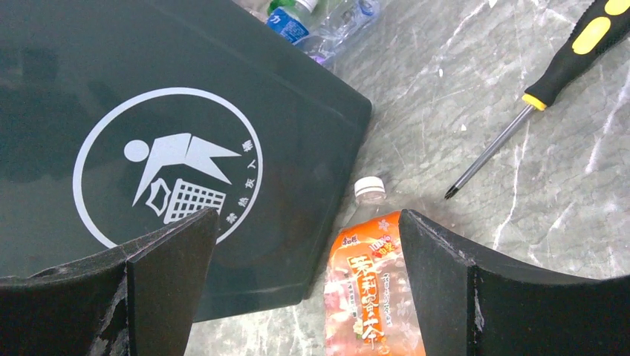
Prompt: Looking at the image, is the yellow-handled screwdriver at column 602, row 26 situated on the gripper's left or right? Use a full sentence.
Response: With respect to the fingers, the yellow-handled screwdriver at column 602, row 26 is located on the right.

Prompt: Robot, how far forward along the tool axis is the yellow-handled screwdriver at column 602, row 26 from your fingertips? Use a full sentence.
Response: Along where the gripper points, the separation between its tips and the yellow-handled screwdriver at column 602, row 26 is 13.1 cm.

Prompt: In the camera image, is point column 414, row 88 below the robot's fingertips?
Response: No.

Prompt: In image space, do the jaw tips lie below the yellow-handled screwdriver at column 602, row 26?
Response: Yes.

